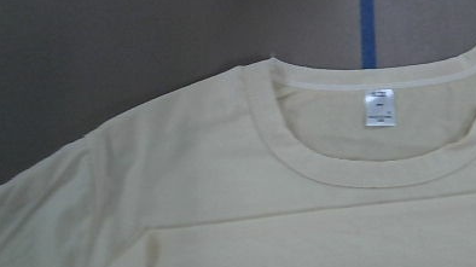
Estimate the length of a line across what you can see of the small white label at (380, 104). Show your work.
True size ~ 2.5 cm
Endpoints: (380, 90), (380, 126)
Apparent size = 126 - 90 = 36 px
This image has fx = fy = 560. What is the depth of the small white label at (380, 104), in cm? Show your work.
Distance from the camera = focal length * true size / apparent size = 560 * 2.5 / 36 = 38.9 cm
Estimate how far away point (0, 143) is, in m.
0.38
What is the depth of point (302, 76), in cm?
38.9
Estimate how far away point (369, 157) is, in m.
0.37
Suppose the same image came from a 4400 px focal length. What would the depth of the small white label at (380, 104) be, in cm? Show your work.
Distance from the camera = focal length * true size / apparent size = 4400 * 2.5 / 36 = 305.6 cm
